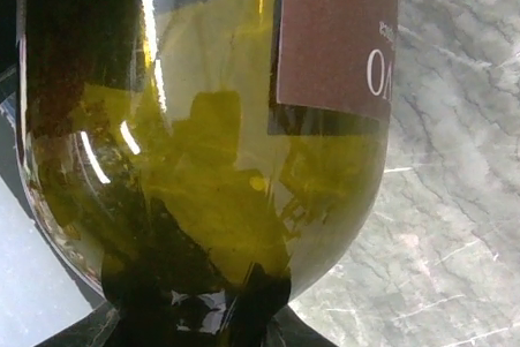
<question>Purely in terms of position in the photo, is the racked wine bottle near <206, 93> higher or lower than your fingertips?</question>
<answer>higher</answer>
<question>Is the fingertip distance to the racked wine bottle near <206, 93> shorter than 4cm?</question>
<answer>no</answer>
